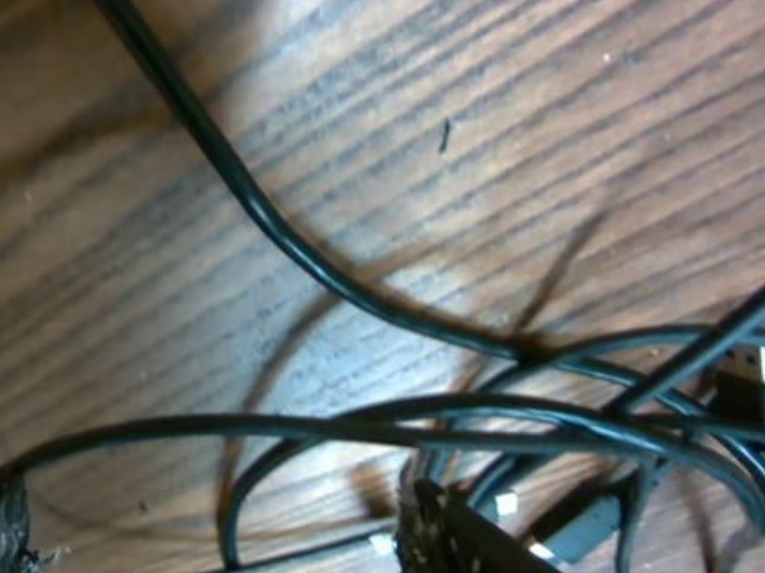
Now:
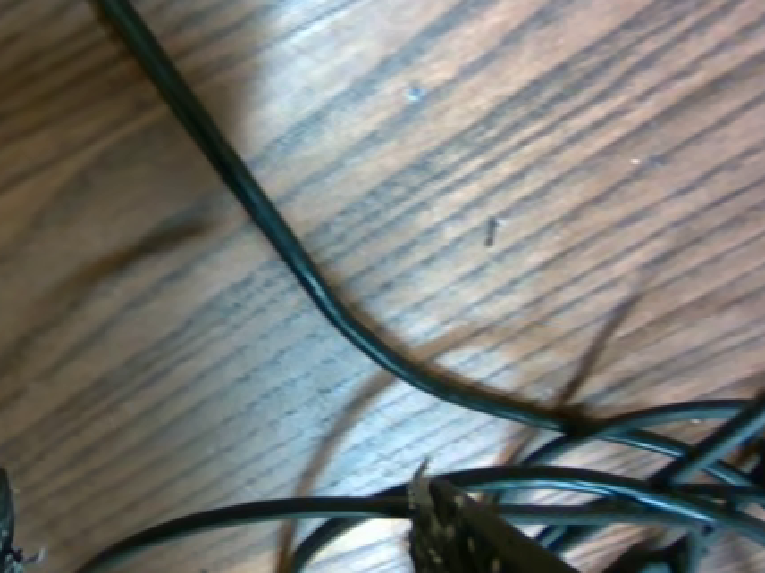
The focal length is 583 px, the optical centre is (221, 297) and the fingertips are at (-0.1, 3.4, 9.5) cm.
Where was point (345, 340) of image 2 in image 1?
[285, 256]
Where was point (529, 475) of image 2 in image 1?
[484, 403]
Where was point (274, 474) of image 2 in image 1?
[212, 402]
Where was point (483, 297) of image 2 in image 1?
[435, 211]
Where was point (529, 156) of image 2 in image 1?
[489, 47]
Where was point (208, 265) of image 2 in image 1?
[129, 168]
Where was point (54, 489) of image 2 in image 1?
out of view
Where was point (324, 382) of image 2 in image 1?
[263, 303]
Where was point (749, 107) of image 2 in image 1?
out of view
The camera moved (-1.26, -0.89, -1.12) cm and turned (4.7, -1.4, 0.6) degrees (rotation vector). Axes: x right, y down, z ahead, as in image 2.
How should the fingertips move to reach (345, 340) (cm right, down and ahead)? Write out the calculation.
In image 1: (285, 256)
Lens distortion: small
Corrected for the turn = (285, 256) rotated by (-4.7, 1.4, -0.6) degrees = (299, 303)
Disparity in x = 299 - 345 = -46 px
Pixels from centre = 299 - 221 = 78 px
Depth = (focal length * move right - pixels from centre * move ahead) / disparity = (583 * (-1.26) - 78 * (-1.12)) / (-46) = (-734.58 - (-87.36)) / (-46) = -647.22 / (-46) = 14.1 cm
Right of the camera = (x - centre x) * depth / focal length = (345 - 221) * 14.1 / 583 = 3.0 cm
Down from the camera = (y - centre y) * depth / focal length = (340 - 297) * 14.1 / 583 = 1.0 cm
From the fingertips = (right, down, depth) - fingertips = (3.0, 1.0, 14.1) - (-0.1, 3.4, 9.5) = (3.1, -2.4, 4.6) cm
Would closing now pinch that exact spot? no
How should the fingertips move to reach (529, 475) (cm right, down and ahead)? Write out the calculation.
In image 1: (484, 403)
Lens distortion: small, but the shift is too small to rely on once the turn is undone
Depth by eye ≈ 15.3 cm
Right of the camera = (x - centre x) * depth / focal length = (529 - 221) * 15.3 / 583 = 8.1 cm
Down from the camera = (y - centre y) * depth / focal length = (475 - 297) * 15.3 / 583 = 4.7 cm
From the fingertips = (right, down, depth) - fingertips = (8.1, 4.7, 15.3) - (-0.1, 3.4, 9.5) = (8.2, 1.3, 5.8) cm
Would closing now pinch that exact spot? no
